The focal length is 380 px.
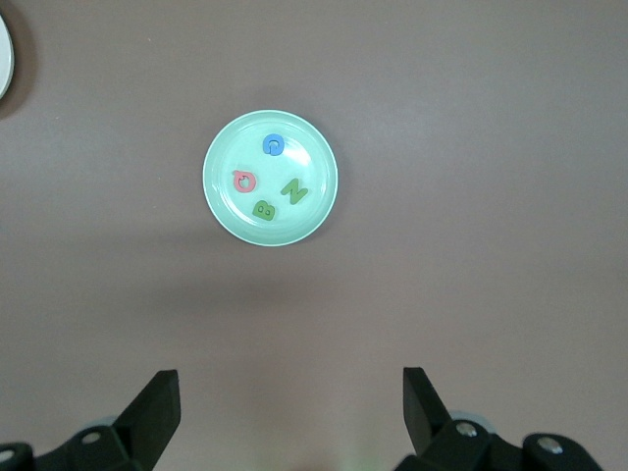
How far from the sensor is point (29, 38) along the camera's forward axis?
21.76 inches

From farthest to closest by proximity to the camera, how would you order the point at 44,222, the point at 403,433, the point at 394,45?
the point at 403,433
the point at 44,222
the point at 394,45

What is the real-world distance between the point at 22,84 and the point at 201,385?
0.543m

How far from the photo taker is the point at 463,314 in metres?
0.613

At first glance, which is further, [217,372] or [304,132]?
[217,372]

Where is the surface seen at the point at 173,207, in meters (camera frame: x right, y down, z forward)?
(-0.223, -0.046, 0.590)

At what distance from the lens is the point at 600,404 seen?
0.636m

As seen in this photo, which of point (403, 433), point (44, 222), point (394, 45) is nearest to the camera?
point (394, 45)

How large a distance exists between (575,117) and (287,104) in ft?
1.413

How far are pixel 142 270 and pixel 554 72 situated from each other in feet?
2.285

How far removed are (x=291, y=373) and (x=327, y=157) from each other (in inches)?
14.03

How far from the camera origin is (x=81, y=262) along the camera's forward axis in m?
0.606

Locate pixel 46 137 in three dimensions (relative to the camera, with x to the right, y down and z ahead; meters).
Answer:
(-0.413, -0.152, 0.575)

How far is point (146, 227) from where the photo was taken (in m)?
0.596

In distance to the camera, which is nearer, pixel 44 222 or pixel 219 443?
pixel 44 222

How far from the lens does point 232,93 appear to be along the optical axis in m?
0.562

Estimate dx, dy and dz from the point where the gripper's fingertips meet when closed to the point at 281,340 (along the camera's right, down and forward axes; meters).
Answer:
(-0.047, 0.111, 0.459)

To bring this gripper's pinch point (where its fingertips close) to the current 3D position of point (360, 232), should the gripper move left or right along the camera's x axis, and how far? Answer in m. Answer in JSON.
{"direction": "right", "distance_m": 0.080}

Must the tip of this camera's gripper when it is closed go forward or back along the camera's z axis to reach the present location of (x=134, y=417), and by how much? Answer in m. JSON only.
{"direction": "back", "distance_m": 0.049}

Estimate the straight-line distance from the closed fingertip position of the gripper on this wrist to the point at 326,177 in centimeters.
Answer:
43.1

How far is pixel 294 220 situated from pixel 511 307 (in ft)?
1.235

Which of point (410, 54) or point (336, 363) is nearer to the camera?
point (410, 54)

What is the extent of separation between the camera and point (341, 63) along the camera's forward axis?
1.815 ft

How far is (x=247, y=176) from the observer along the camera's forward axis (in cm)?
57.6

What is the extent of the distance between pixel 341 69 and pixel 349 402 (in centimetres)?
53.4

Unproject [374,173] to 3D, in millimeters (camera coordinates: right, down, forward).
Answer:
(88, -97, 578)

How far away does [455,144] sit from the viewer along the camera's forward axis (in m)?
0.570
